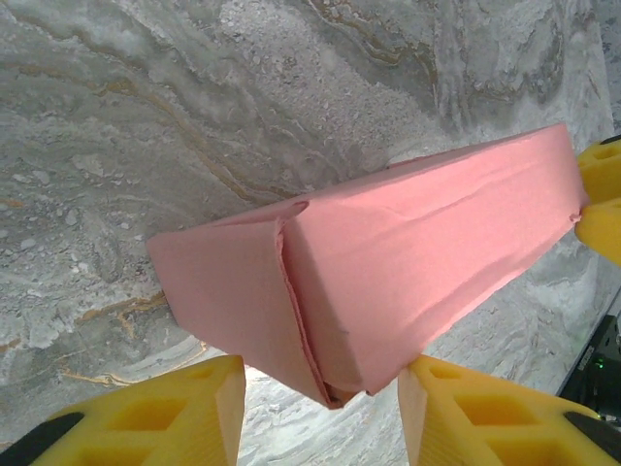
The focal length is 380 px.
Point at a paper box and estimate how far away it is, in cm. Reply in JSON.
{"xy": [328, 285], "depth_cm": 7.8}
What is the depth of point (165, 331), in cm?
15.9
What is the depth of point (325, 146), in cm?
21.2
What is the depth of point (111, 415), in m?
0.06
